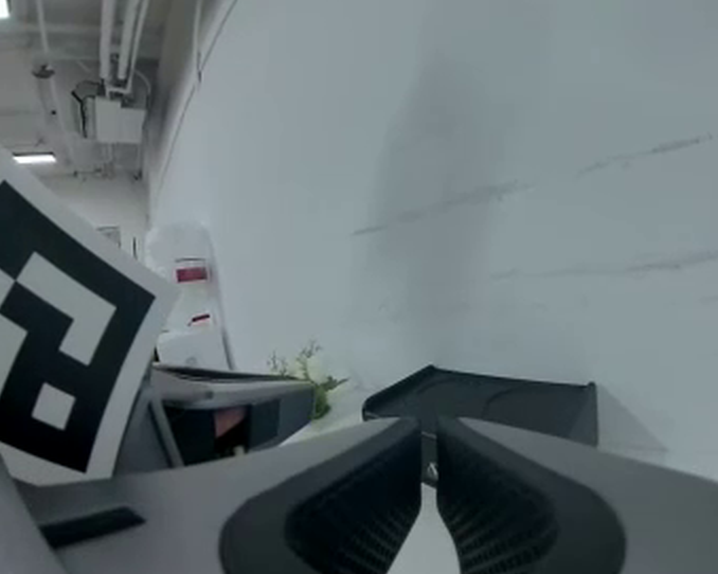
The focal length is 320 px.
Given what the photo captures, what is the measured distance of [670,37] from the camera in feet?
0.49

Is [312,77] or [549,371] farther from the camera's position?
[312,77]

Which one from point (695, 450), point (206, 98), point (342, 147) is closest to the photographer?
point (695, 450)

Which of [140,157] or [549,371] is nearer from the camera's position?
[549,371]

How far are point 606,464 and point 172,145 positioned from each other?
107.41 inches

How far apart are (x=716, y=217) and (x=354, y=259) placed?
0.50 m

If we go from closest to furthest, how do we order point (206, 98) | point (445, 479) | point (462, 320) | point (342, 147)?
point (445, 479) → point (462, 320) → point (342, 147) → point (206, 98)

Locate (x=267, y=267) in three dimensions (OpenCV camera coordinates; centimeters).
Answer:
(-25.1, -5.1, 88.7)

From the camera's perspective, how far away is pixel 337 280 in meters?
0.61

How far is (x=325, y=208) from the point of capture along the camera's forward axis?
0.62 metres

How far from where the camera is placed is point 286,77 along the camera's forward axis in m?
0.69

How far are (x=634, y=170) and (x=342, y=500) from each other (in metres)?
0.33

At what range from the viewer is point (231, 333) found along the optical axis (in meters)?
1.30

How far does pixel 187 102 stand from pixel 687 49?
2141 millimetres

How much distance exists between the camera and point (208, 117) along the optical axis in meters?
1.27

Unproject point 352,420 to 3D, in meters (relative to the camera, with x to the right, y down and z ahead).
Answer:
(-0.015, 0.213, 0.500)

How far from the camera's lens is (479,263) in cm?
36.4

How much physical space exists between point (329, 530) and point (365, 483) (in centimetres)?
1.5

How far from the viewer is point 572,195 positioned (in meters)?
0.26

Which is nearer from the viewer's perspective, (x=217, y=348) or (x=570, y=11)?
(x=570, y=11)

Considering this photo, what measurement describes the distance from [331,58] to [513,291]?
546 mm

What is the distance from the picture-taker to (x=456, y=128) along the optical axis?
0.36 meters

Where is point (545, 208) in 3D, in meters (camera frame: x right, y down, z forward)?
(0.191, -0.081, 0.287)
